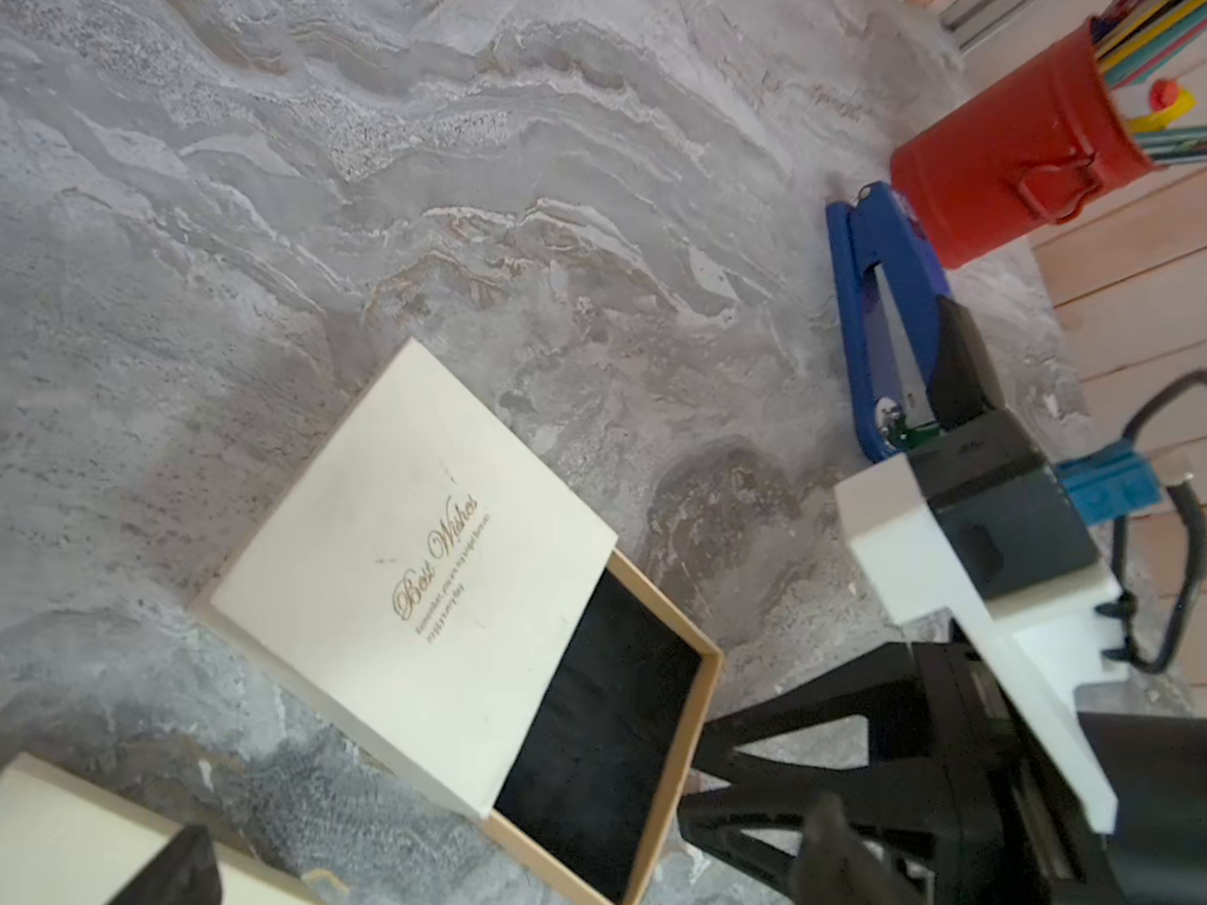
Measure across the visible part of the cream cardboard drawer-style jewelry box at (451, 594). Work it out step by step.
Actual size ≈ 15.2 cm
Endpoints: (301, 473), (683, 782)
Apparent size = √((683 − 301)² + (782 − 473)²) = 491 px
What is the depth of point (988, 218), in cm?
43.7
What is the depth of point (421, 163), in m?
0.27
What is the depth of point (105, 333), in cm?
19.9
